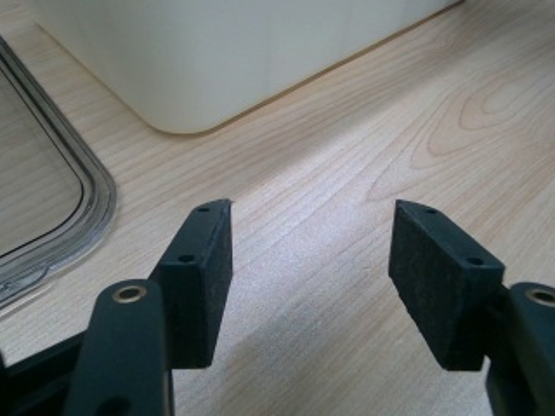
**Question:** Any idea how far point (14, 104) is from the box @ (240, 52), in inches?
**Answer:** distance from point (14, 104) to the box @ (240, 52) is roughly 4.8 inches

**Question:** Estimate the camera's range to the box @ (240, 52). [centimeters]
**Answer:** Relative to the camera, the box @ (240, 52) sits at a depth of 16.1 centimeters.

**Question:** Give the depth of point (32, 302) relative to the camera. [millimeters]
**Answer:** In this image, the depth of point (32, 302) is roughly 126 millimeters.

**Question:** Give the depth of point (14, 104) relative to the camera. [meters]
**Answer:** Measured from the camera, point (14, 104) is 0.191 meters away.

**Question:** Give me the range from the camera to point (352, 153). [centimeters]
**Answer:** The distance from the camera to point (352, 153) is 17.8 centimeters.

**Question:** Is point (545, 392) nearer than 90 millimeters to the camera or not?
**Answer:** Yep

